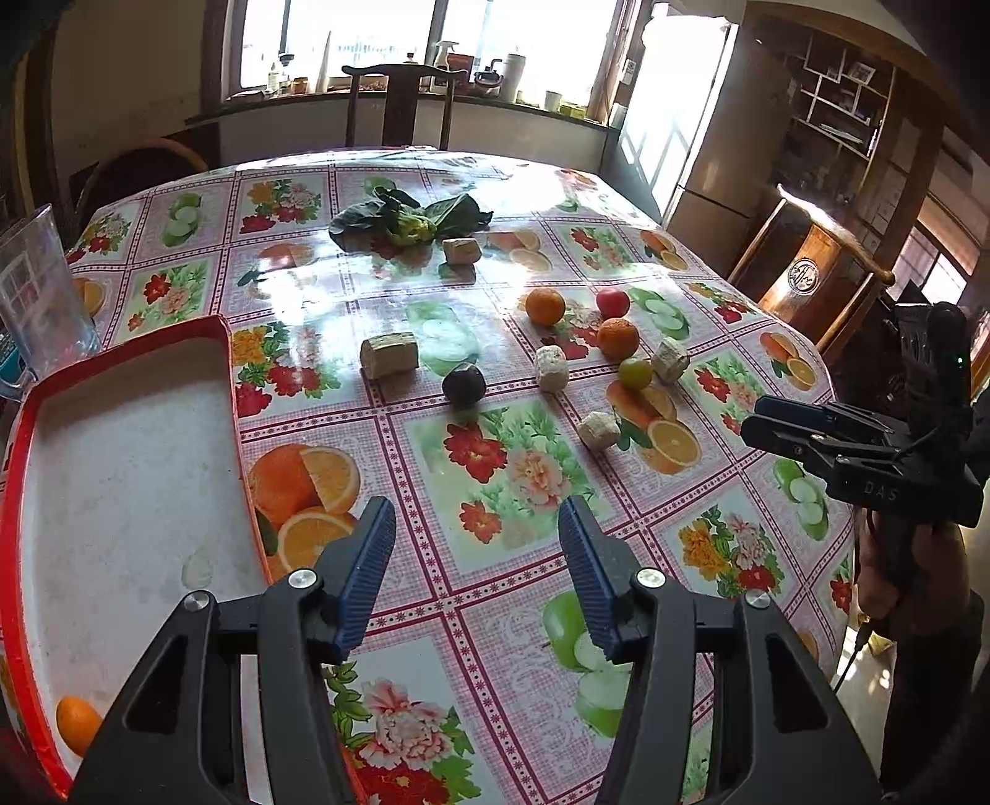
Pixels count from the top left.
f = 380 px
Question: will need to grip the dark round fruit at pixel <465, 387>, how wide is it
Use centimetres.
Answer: It's about 2.7 centimetres across.

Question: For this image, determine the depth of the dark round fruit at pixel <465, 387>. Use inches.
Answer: 9.3 inches.

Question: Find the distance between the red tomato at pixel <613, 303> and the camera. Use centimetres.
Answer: 33.9 centimetres, roughly.

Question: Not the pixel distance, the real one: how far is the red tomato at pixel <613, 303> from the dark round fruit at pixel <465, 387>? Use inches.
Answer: Roughly 7.6 inches in a straight line.

